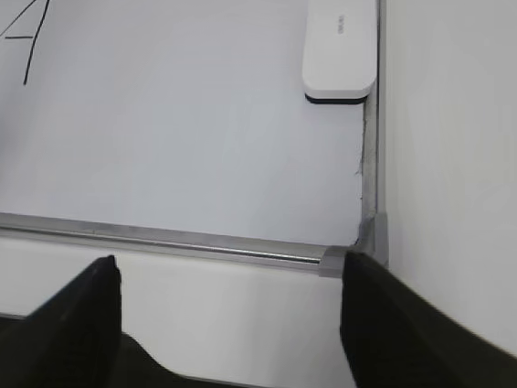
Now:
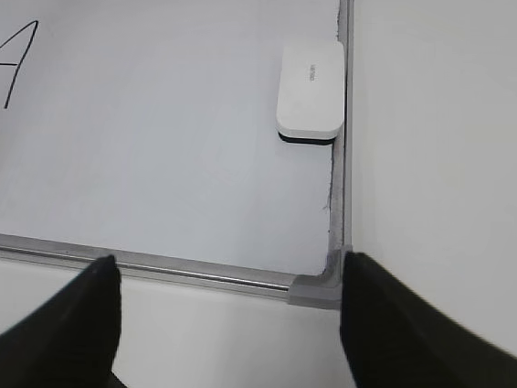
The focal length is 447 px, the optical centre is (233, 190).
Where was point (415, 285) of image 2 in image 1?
[456, 254]
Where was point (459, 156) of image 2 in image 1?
[507, 109]
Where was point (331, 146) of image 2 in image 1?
[362, 106]
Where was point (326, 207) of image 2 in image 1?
[358, 172]
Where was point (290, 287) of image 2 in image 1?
[320, 260]
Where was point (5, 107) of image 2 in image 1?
[23, 83]
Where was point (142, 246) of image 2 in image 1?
[168, 222]
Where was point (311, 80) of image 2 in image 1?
[340, 33]
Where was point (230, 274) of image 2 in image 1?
[258, 248]
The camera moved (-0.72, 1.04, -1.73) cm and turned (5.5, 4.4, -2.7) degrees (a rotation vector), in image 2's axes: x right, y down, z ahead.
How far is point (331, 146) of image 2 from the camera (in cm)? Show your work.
Same point in image 1: (362, 106)
Lens distortion: small
Corrected for the turn = (362, 106) rotated by (-5.5, -4.4, 2.7) degrees = (327, 156)
Disparity in y = 156 - 146 = 10 px
Pixels from centre = 156 - 190 = -34 px
Depth = (focal length * move down - pixels from centre * move ahead) / disparity = (447 * 1.04 - (-34) * (-1.73)) / 10 = (464.88 - 58.82) / 10 = 406.06 / 10 = 40.6 cm
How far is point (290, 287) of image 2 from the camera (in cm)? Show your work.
Same point in image 1: (320, 260)
Lens distortion: small
Corrected for the turn = (320, 260) rotated by (-5.5, -4.4, 2.7) degrees = (282, 307)
Disparity in y = 307 - 287 = 20 px
Pixels from centre = 307 - 190 = 117 px
Depth = (focal length * move down - pixels from centre * move ahead) / disparity = (447 * 1.04 - 117 * (-1.73)) / 20 = (464.88 - (-202.41)) / 20 = 667.29 / 20 = 33.4 cm
